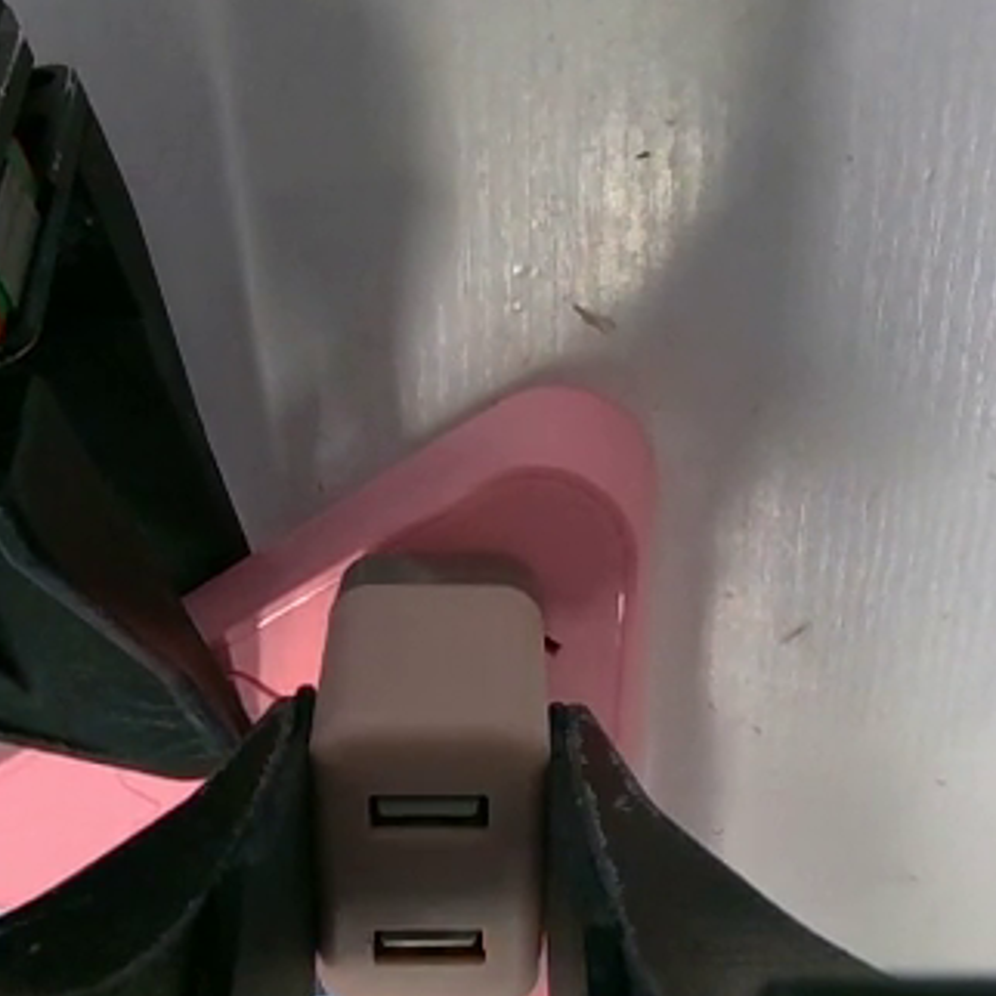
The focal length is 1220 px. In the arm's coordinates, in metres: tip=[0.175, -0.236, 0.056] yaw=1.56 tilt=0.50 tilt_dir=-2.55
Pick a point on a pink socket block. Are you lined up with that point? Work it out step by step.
Pink socket block: pixel (539, 480)
Where the gripper would land: (448, 717)
Gap right in the picture ≈ 0.003 m
Gap up in the picture ≈ 0.022 m
Picture right, in the arm's axes = (cos(yaw), sin(yaw)) = (cos(1.56), sin(1.56)) = (0.011, 1.000)
Picture up, in the arm's axes = (-sin(yaw), cos(yaw)) = (-1.000, 0.011)
Move = gap right × picture right + gap up × picture up = 0.003 × (0.011, 1.000) + 0.022 × (-1.000, 0.011) = (-0.022, 0.003) m
Target = tip + move = (0.175, -0.236) + (-0.022, 0.003) = (0.153, -0.233) m
Distance to move = √((-0.022)² + 0.003²) = 0.022 m
Lined up (within 0.02 m)? 0.022 ≥ 0.02, so no
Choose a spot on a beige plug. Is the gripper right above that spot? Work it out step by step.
Beige plug: pixel (428, 743)
Where the gripper would land: (448, 717)
Gap right in the picture ≈ 0.004 m
Gap up in the picture ≈ 0.009 m (as if seen from straight overhead; perspective puts the point's pixel below the landing spot)
Picture right, in the arm's axes = (cos(yaw), sin(yaw)) = (cos(1.56), sin(1.56)) = (0.011, 1.000)
Picture up, in the arm's axes = (-sin(yaw), cos(yaw)) = (-1.000, 0.011)
Move = gap right × picture right + gap up × picture up = 0.004 × (0.011, 1.000) + 0.009 × (-1.000, 0.011) = (-0.009, 0.004) m
Target = tip + move = (0.175, -0.236) + (-0.009, 0.004) = (0.166, -0.232) m
Distance to move = √((-0.009)² + 0.004²) = 0.010 m
Lined up (within 0.02 m)? 0.010 < 0.02, so yes
